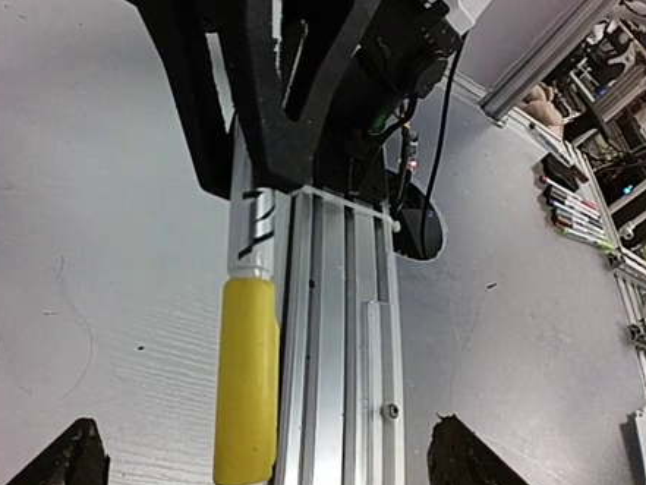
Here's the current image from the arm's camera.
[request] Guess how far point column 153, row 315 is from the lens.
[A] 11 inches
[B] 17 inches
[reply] A
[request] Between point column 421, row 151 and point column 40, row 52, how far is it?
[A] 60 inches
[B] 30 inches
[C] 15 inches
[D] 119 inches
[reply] C
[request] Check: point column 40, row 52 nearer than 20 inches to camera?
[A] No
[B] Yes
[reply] B
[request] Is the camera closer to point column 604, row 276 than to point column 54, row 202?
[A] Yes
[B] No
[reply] B
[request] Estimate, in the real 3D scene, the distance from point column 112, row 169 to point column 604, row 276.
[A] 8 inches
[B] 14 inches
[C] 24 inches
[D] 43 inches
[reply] C
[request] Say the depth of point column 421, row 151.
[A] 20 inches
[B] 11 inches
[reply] A
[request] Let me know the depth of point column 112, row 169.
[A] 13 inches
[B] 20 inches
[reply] A
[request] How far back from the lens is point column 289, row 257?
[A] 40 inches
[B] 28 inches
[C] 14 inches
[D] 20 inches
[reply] C
